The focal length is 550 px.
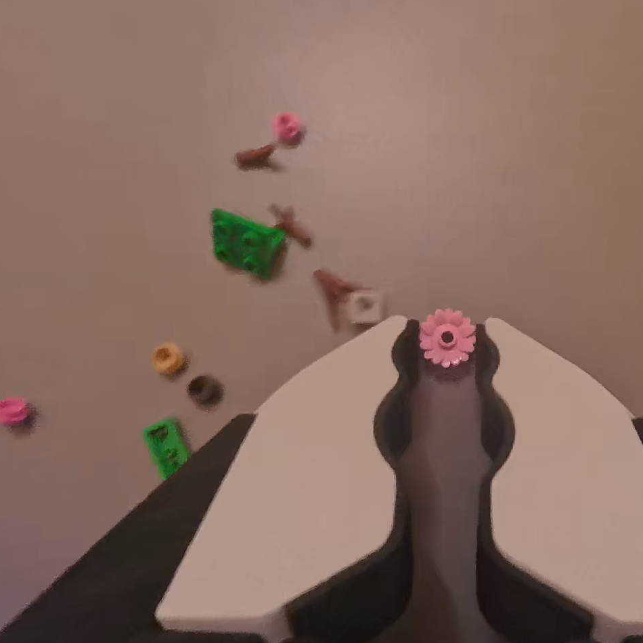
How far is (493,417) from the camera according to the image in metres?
0.093

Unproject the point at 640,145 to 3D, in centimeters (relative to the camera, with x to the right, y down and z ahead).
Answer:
(9.2, -5.0, 14.4)

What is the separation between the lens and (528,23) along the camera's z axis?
0.157 metres

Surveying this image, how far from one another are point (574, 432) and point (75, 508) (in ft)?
0.432

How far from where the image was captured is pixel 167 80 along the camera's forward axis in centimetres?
17.6

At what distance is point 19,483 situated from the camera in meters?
0.163

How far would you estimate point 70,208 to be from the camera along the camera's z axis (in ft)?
0.572

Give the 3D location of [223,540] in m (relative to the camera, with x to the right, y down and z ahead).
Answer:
(-0.012, 0.029, 0.075)

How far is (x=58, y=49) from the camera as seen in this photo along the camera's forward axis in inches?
7.25

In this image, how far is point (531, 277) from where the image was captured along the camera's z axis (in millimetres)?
144

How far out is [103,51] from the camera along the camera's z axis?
0.595 feet

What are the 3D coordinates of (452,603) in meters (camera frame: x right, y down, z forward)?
(0.035, 0.074, 0.132)

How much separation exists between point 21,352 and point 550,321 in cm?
14.3

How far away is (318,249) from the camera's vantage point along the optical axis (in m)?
0.158
